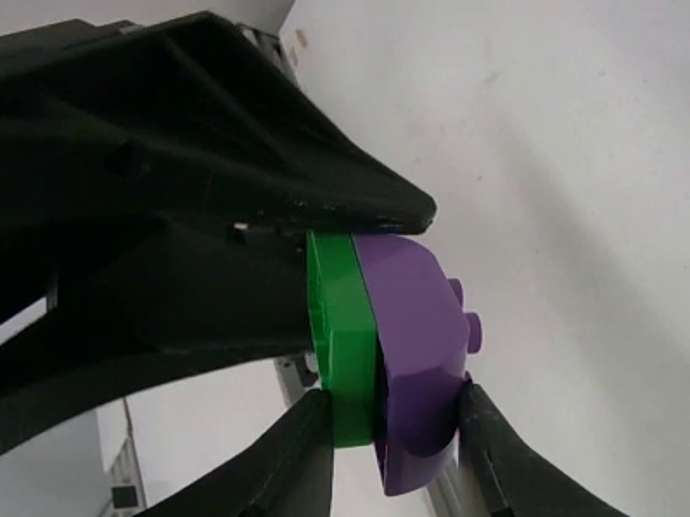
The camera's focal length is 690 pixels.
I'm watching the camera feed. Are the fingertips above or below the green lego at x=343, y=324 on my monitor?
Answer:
Below
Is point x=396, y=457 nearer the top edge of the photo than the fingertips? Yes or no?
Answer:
No
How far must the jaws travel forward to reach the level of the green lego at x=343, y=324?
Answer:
0.6 centimetres
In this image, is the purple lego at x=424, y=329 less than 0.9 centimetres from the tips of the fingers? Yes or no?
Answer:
No
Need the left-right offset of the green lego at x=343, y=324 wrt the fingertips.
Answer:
1.1 centimetres to the left
